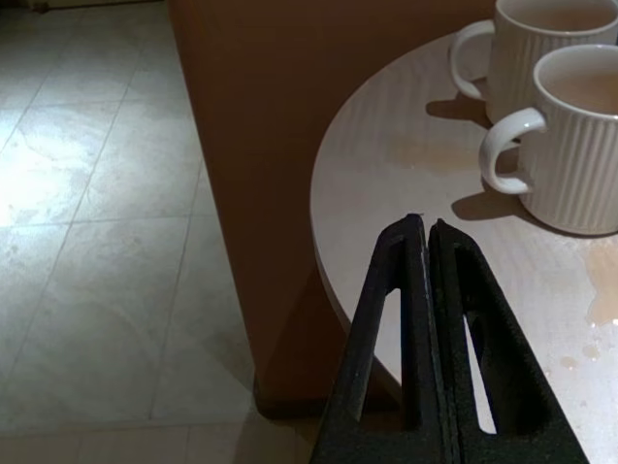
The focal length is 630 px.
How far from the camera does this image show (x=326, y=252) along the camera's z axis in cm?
42.6

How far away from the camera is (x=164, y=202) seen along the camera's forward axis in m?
1.726

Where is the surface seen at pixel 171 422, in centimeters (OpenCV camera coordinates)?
(-26.5, 37.1, 123.0)

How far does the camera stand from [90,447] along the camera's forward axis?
120.1cm

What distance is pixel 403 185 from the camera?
47.7 cm

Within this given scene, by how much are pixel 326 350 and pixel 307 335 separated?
5.6 centimetres

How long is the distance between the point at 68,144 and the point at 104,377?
885 mm

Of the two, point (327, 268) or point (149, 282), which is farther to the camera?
point (149, 282)

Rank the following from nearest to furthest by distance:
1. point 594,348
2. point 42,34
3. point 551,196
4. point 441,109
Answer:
point 594,348 < point 551,196 < point 441,109 < point 42,34

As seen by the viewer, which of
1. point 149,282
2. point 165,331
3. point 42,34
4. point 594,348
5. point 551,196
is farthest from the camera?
point 42,34

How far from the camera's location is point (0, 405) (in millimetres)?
1290

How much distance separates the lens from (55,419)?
49.32 inches

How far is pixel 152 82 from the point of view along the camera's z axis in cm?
222.2

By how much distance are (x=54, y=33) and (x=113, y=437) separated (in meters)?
1.895

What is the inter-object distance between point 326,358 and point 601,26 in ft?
2.627

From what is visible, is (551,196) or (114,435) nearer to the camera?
(551,196)

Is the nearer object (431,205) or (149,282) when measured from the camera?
(431,205)

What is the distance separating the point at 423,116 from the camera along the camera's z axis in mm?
547

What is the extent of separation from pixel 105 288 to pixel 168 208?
1.001 feet

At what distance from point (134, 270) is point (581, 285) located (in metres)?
1.291

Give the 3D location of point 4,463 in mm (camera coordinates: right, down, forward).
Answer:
(-565, 433, 1199)

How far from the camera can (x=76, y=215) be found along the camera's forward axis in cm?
169.2

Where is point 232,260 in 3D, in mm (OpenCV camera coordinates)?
(-114, 45, 966)
